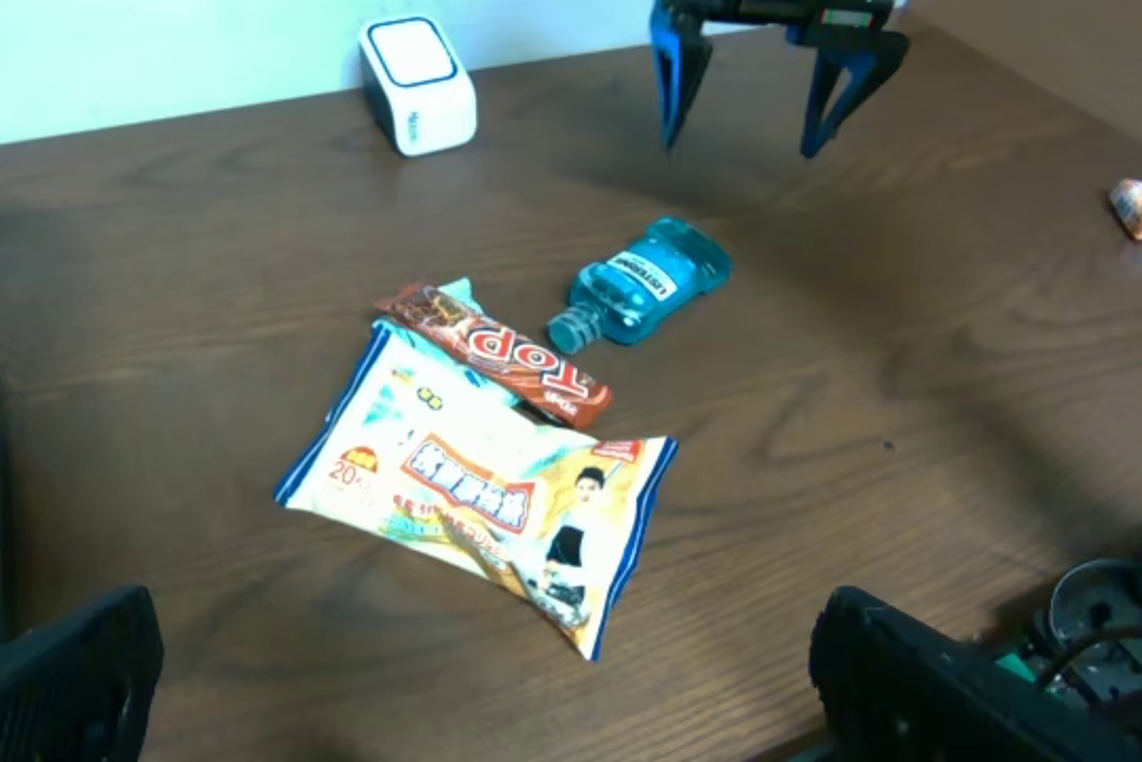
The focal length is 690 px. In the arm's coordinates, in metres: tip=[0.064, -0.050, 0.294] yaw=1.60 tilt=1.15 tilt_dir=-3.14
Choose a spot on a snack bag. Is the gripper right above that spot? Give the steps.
Snack bag: at (502, 494)
Going straight down, the gripper lands: below the image
Error right in the image ~ 0.030 m
Error up in the image ~ 0.182 m
Image right, in the arm's axes = (cos(yaw), sin(yaw)) = (cos(1.60), sin(1.60)) = (-0.029, 1.000)
Image up, in the arm's axes = (-sin(yaw), cos(yaw)) = (-1.000, -0.029)
Move = error right * image right + error up * image up = 0.030 * (-0.029, 1.000) + 0.182 * (-1.000, -0.029) = (-0.183, 0.025) m
Goal = tip + move = (0.064, -0.050) + (-0.183, 0.025) = (-0.119, -0.025) m
Distance to move = sqrt((-0.183)**2 + 0.025**2) = 0.185 m
Lined up (within 0.02 m)? 0.185 >= 0.02, so no
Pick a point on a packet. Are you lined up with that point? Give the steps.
Packet: at (483, 341)
Going straight down, the gripper lands: below the image
Error right in the image ~ 0.018 m
Error up in the image ~ 0.298 m
Image right, in the arm's axes = (cos(yaw), sin(yaw)) = (cos(1.60), sin(1.60)) = (-0.029, 1.000)
Image up, in the arm's axes = (-sin(yaw), cos(yaw)) = (-1.000, -0.029)
Move = error right * image right + error up * image up = 0.018 * (-0.029, 1.000) + 0.298 * (-1.000, -0.029) = (-0.299, 0.009) m
Goal = tip + move = (0.064, -0.050) + (-0.299, 0.009) = (-0.235, -0.041) m
Distance to move = sqrt((-0.299)**2 + 0.009**2) = 0.299 m
Lined up (within 0.02 m)? 0.299 >= 0.02, so no
